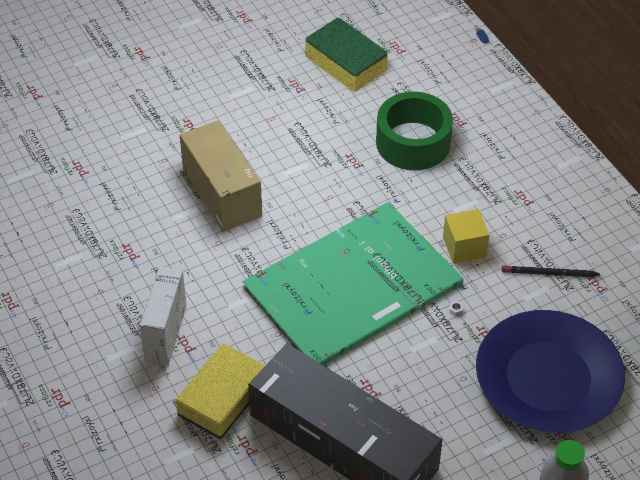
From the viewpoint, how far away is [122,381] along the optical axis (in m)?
1.784

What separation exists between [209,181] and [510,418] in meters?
0.487

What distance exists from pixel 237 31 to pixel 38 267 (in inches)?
19.65

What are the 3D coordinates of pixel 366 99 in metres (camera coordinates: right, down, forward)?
(0.065, -0.196, 2.088)

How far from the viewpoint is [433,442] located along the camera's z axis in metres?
1.654

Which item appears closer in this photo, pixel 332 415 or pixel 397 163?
pixel 332 415

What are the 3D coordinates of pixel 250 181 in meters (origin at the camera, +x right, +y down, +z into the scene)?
(-0.088, -0.074, 1.896)

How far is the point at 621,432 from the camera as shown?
1740 millimetres

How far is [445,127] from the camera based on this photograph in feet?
6.519

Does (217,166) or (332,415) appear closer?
(332,415)

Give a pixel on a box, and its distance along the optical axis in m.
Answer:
(163,316), 1.754 m

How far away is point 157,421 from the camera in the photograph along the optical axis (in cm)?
174.9

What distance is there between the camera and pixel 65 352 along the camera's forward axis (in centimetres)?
181.1

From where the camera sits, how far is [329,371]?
5.623 feet

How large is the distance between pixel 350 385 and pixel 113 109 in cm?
60.1

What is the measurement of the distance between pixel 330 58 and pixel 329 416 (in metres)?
0.614

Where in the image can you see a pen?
(550, 271)

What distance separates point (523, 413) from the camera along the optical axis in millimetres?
1743

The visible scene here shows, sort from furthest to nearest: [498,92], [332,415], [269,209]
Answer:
[498,92] > [269,209] > [332,415]
